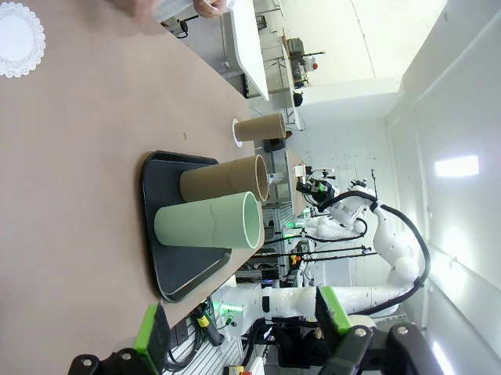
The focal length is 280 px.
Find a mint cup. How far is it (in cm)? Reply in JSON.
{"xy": [207, 223], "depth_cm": 39.8}
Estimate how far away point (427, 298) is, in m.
3.262
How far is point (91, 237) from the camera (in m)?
0.312
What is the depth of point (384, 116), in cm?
452.6
